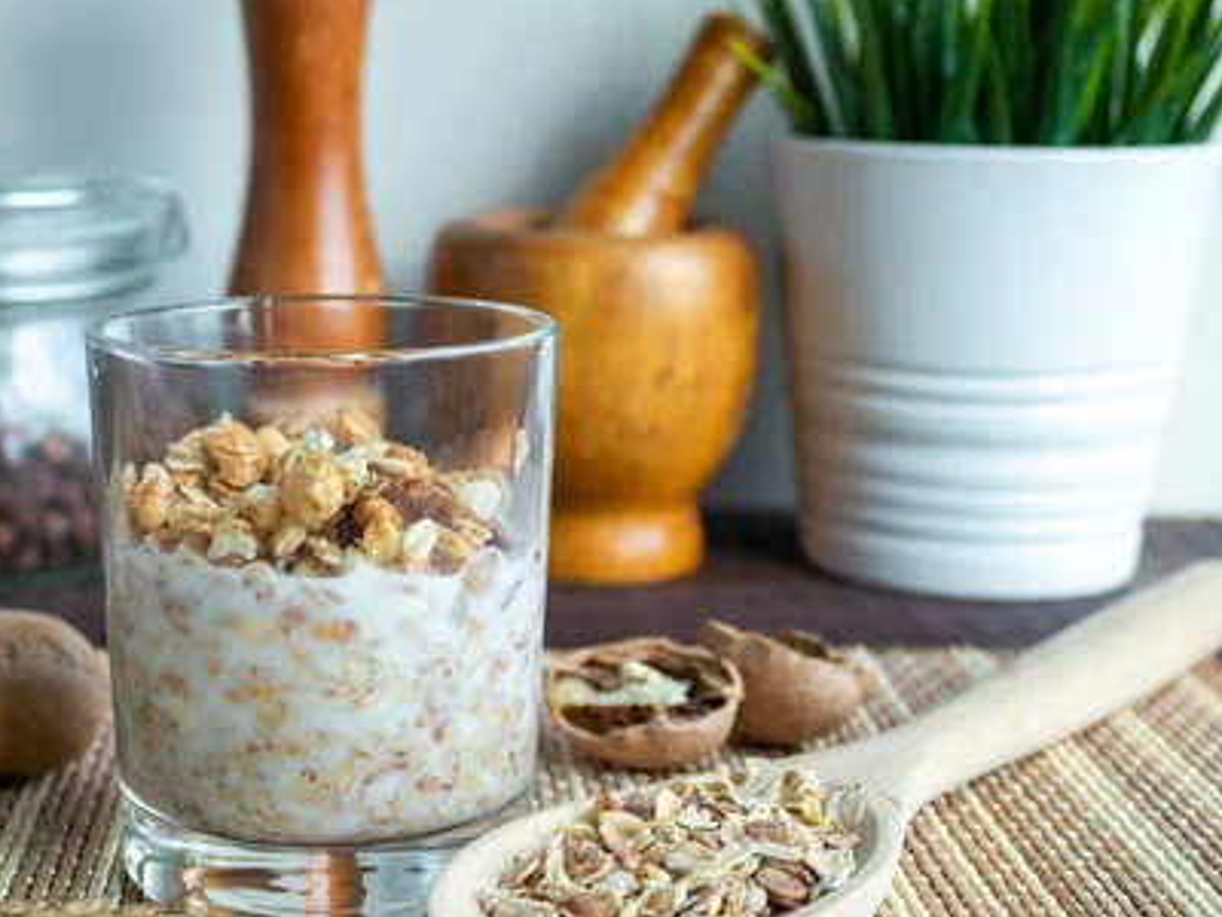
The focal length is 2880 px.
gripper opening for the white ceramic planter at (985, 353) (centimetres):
11.6
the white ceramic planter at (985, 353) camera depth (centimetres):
73.4
